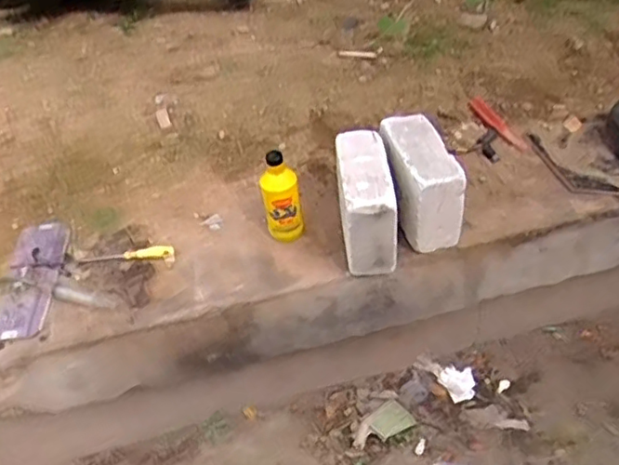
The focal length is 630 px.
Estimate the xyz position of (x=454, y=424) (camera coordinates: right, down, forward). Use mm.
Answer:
(353, 469, 1546)

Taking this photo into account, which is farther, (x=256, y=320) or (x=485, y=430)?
(x=485, y=430)

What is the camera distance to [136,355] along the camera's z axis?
1293 millimetres

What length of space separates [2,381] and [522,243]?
44.09 inches

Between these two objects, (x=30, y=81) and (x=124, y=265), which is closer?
(x=124, y=265)

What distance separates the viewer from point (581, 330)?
1.65 metres

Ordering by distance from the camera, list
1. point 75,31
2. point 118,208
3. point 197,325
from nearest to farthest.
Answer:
point 197,325
point 118,208
point 75,31

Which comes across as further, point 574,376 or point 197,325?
point 574,376

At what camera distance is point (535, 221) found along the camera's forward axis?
135.4 cm

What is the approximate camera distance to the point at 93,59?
1700 mm

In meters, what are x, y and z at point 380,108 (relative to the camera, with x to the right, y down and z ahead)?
(0.176, -0.307, 1.566)

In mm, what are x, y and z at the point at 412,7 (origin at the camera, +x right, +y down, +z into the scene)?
(277, -605, 1705)

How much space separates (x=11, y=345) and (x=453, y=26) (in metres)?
1.28

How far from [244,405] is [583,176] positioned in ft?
3.19

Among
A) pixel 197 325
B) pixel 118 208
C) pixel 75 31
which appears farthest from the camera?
pixel 75 31

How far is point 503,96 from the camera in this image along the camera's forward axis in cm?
154.6

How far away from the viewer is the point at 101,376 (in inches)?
50.69

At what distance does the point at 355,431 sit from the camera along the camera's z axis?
5.134 feet

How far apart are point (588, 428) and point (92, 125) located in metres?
1.40

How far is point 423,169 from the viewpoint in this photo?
3.950 feet

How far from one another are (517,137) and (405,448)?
0.79 meters

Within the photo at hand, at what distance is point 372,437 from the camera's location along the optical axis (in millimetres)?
1536

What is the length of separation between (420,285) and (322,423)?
474 millimetres
